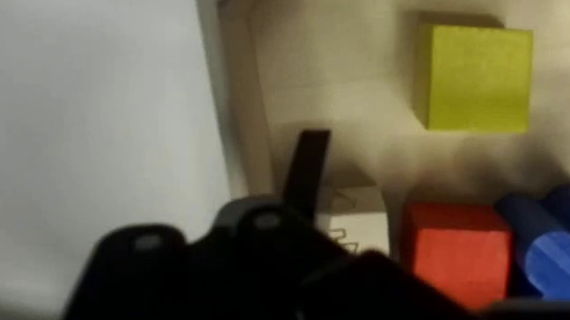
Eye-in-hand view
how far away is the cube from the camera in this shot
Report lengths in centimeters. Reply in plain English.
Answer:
The depth at the cube is 19.2 cm.
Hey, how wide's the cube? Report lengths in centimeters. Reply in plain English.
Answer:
The width across the cube works out to 3.0 cm.
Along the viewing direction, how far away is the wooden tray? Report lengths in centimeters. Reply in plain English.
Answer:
The wooden tray sits 21.7 cm from the camera.
